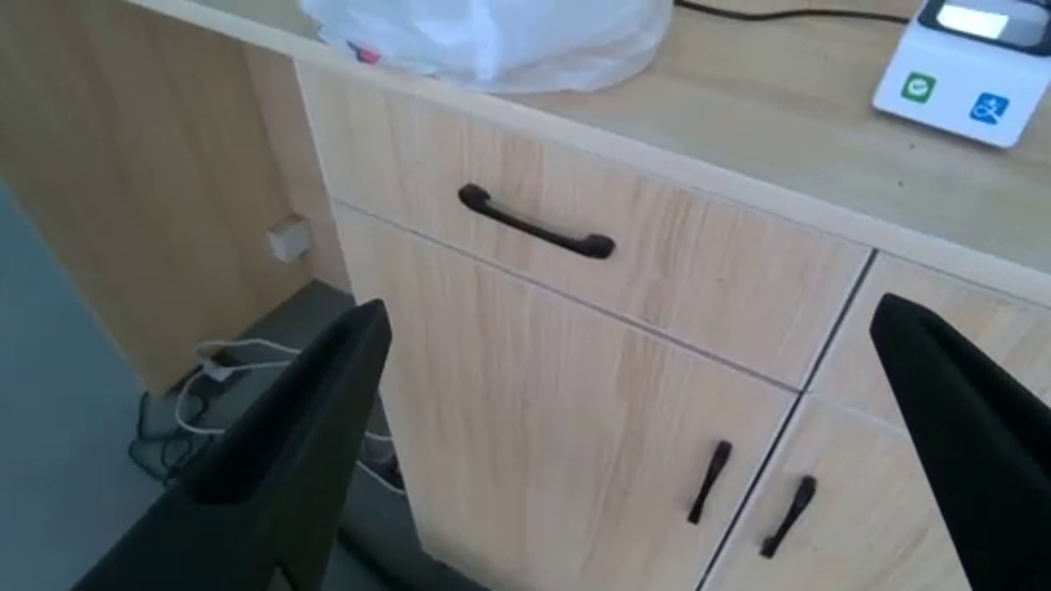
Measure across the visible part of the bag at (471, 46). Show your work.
Actual size ~ 21.4 cm
Endpoints: (341, 46), (657, 46)
Size in the image = 657 - 341 = 316 px
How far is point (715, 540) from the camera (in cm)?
66.2
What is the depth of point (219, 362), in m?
1.44
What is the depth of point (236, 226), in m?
1.38
